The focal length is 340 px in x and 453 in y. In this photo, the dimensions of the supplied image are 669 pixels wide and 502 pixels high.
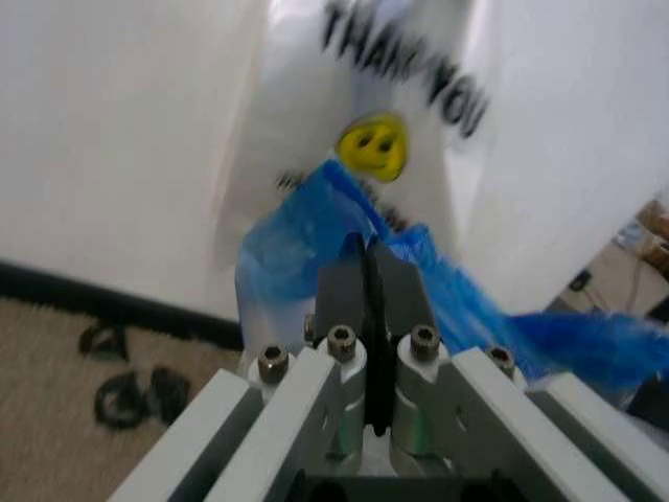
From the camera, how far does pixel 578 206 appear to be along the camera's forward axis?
55.1 centimetres

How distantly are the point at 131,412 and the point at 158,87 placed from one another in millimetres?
328

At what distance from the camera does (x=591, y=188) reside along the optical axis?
1.754 ft

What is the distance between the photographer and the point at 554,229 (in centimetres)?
57.0

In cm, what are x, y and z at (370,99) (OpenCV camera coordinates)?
(4.3, -12.5, 37.1)

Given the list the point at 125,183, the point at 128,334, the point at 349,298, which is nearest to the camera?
the point at 349,298

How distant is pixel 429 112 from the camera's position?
1.260 ft

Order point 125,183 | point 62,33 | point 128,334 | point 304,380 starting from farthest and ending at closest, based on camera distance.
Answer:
point 128,334 > point 125,183 > point 62,33 > point 304,380

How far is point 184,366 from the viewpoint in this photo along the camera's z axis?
1.748 feet

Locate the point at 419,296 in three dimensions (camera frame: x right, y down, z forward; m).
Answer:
(0.027, 0.010, 0.103)

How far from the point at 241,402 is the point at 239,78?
1.126 feet

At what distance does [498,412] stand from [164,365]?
0.55m

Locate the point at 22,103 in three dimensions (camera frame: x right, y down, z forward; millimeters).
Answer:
(-314, -114, 343)

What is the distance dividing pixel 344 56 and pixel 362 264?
0.834ft

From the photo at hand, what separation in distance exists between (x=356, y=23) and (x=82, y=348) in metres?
0.48

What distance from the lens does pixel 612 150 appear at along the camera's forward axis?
1.641 ft

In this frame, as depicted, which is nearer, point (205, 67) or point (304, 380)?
point (304, 380)

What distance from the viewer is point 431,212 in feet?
1.38

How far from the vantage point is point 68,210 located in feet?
1.35

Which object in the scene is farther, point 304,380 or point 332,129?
point 332,129

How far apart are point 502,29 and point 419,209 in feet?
0.57

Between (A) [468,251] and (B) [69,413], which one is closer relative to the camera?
(B) [69,413]

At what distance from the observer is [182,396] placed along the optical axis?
50.6cm
